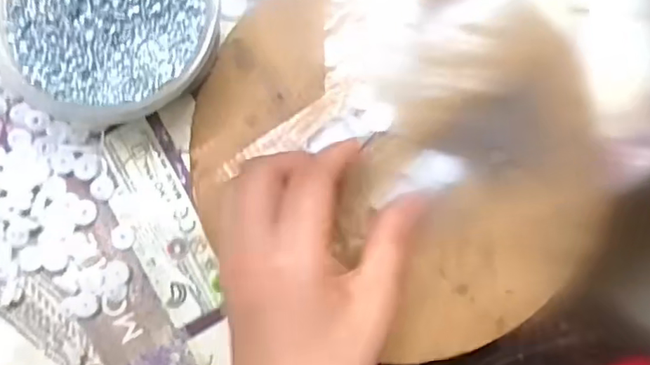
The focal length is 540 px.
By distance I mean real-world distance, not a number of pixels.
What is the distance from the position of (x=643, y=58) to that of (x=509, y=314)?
0.549 ft

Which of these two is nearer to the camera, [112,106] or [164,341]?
[112,106]

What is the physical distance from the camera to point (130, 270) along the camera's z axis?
12.24 inches

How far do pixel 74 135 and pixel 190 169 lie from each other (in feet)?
0.211

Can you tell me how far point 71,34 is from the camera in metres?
0.274

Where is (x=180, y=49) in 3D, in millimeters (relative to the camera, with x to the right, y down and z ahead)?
(-69, -65, 271)

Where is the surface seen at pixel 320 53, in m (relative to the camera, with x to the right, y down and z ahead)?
(-0.002, -0.074, 0.308)

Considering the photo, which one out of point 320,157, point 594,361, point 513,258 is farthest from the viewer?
point 594,361

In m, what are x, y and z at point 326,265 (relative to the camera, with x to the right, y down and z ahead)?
(0.002, 0.035, 0.233)

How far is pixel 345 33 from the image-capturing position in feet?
1.008

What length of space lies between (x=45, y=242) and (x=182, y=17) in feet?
0.475

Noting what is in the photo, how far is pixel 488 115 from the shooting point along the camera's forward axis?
297mm

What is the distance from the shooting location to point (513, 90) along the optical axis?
294mm

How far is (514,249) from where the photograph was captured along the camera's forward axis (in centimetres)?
29.2

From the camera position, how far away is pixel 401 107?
0.302 m

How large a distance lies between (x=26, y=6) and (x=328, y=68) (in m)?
0.148

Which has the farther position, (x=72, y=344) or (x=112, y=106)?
(x=72, y=344)

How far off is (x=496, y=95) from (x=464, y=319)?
0.127m

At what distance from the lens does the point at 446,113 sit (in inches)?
11.83

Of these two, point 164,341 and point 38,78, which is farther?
point 164,341

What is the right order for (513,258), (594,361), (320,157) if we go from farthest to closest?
(594,361), (513,258), (320,157)

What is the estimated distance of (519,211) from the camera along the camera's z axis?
291mm

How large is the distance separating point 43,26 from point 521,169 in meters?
0.254
